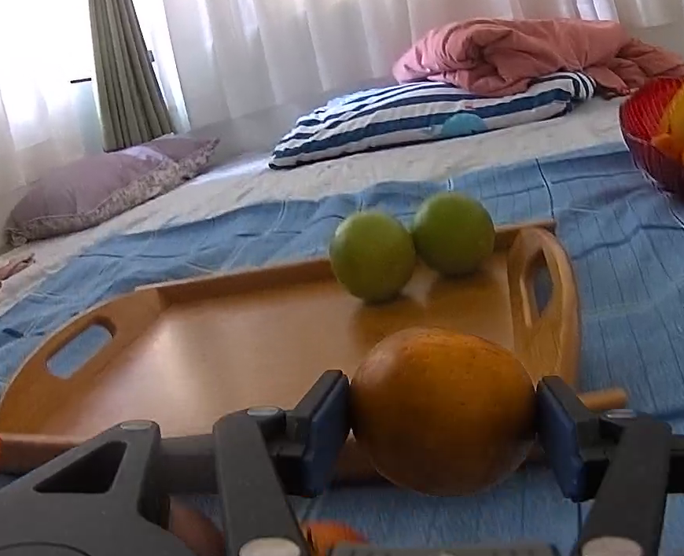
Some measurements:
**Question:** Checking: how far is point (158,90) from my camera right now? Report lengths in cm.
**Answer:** about 183.7 centimeters

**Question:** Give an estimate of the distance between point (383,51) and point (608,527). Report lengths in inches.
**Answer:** about 70.0 inches

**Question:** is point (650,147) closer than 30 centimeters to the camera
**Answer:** no

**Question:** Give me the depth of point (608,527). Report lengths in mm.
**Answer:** about 60 millimeters

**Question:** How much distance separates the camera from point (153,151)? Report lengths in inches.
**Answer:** about 66.5 inches

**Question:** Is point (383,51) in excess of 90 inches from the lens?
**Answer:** no

